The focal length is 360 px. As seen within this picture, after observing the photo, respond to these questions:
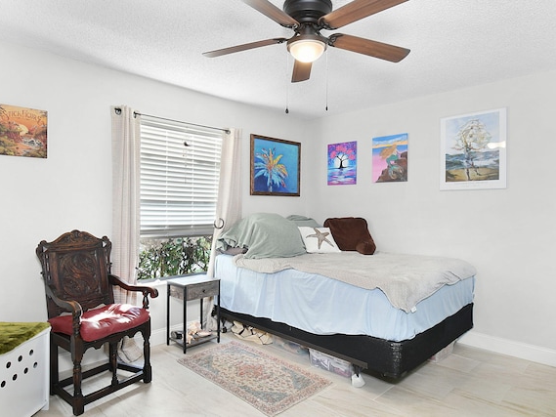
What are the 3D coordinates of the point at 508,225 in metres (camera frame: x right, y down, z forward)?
(2.12, 0.15, 3.41)

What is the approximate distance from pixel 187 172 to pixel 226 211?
59cm

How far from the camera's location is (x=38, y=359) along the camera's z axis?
2253 mm

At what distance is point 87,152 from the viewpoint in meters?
3.02

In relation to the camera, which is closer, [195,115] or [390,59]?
[390,59]

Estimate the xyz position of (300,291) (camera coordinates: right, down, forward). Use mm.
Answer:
(188, 701, 3079)

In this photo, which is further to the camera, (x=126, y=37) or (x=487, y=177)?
(x=487, y=177)

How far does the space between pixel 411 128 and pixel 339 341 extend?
2486 millimetres

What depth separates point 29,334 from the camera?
2.14 meters

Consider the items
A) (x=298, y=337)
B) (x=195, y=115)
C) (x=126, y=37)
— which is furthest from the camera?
(x=195, y=115)

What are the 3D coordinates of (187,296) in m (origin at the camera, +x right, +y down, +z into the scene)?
(-0.82, 0.79, 3.25)

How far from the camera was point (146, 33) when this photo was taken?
2.46m

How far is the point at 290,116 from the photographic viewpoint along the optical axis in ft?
15.8

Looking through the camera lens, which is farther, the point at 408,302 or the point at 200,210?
the point at 200,210

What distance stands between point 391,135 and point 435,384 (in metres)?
2.60

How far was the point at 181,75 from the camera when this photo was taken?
3273mm

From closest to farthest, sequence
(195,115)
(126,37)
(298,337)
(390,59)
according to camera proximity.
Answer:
(390,59) → (126,37) → (298,337) → (195,115)

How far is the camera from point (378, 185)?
4329mm

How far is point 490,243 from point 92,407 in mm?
3563

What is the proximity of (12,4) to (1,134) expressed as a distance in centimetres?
93

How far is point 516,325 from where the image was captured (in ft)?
11.0

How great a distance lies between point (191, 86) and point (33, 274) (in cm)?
216

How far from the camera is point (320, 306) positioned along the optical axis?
9.58ft
